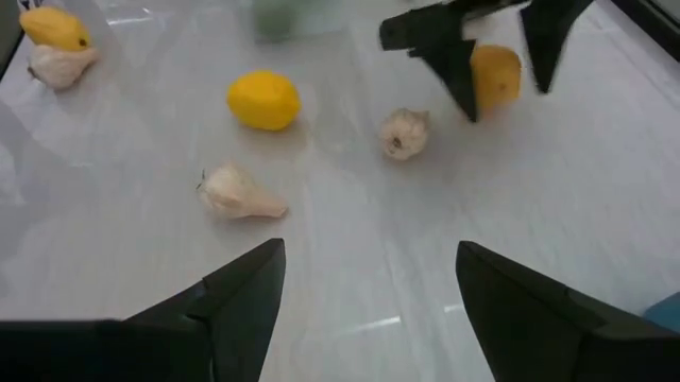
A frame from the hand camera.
Which direction, right or left, would a robot push the garlic bulb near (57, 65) to get it to the lemon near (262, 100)?
A: right B: left
A: right

Does the width of the lemon fall short of 4.7 inches?
A: No B: Yes
B: Yes

